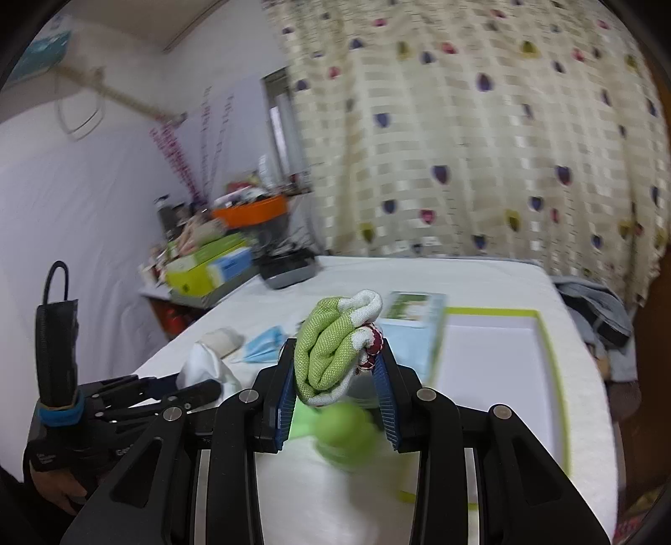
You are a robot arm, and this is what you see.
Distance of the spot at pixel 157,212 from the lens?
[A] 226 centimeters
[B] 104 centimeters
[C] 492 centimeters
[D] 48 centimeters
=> B
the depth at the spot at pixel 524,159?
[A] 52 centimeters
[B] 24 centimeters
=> A
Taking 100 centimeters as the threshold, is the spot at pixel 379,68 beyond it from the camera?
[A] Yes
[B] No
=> B
